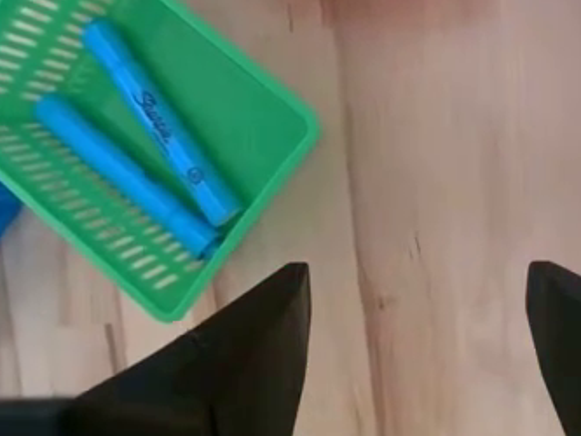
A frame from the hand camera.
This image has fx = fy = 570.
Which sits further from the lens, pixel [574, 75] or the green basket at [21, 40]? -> green basket at [21, 40]
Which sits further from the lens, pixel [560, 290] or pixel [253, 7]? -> pixel [253, 7]
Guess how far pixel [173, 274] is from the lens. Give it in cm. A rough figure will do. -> 28
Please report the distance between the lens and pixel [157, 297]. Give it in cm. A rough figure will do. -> 26
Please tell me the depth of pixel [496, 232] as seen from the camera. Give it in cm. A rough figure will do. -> 26
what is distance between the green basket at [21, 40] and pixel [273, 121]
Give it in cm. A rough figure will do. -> 12
